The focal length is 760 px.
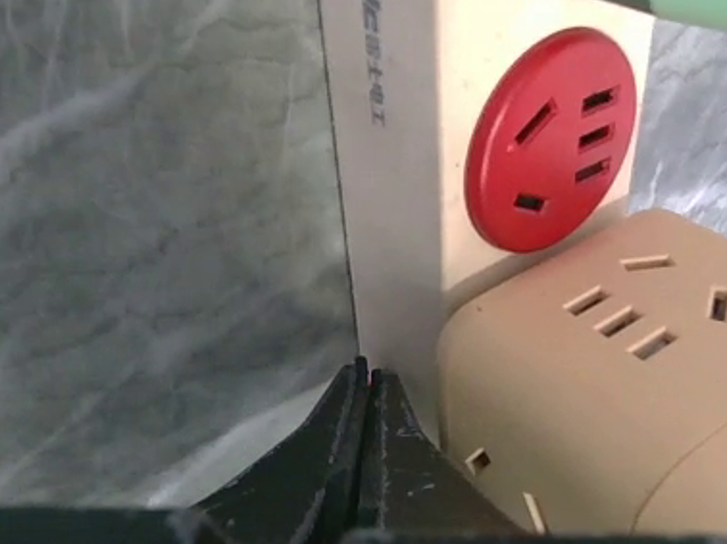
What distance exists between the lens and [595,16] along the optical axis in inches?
4.38

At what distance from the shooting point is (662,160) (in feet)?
0.640

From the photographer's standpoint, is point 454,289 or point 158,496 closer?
point 454,289

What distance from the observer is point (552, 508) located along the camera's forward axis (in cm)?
10.7

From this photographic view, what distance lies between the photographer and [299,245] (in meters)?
0.137

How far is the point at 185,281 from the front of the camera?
0.126 metres

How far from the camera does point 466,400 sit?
0.386ft

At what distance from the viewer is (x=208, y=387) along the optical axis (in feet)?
0.457

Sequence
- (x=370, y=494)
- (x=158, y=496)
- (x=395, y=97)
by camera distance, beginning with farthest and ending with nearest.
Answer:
(x=158, y=496) > (x=395, y=97) > (x=370, y=494)

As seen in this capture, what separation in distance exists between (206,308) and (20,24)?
0.176 feet

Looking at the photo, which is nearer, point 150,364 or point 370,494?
point 370,494

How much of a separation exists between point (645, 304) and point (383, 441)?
0.046m

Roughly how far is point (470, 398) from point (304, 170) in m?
0.048

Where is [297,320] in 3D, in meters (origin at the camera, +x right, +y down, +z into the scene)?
(-0.013, 0.009, 0.145)

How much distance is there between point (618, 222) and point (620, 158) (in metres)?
0.011

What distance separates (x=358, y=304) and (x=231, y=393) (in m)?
0.030

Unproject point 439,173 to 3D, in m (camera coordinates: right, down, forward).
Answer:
(0.011, -0.014, 0.109)

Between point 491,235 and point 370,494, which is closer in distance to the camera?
point 370,494

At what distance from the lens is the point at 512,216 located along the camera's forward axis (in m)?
0.118

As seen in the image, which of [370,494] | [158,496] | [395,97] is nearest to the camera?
[370,494]

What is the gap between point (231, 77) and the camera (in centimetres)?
11.5

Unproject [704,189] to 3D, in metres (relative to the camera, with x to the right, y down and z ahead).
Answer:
(0.100, -0.024, 0.215)

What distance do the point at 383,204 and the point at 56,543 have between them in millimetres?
96
